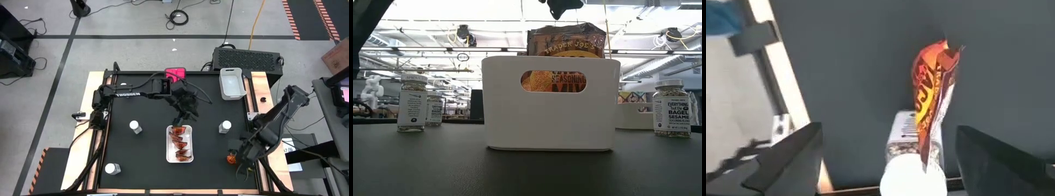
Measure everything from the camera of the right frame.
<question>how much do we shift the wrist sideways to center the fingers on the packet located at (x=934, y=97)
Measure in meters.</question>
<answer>0.035 m right.</answer>
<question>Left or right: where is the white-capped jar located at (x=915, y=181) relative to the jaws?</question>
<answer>Right.</answer>
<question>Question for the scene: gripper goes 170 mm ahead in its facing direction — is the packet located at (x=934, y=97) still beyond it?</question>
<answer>No.</answer>
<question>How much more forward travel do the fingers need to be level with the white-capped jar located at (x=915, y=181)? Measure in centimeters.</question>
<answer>5.9 cm.</answer>
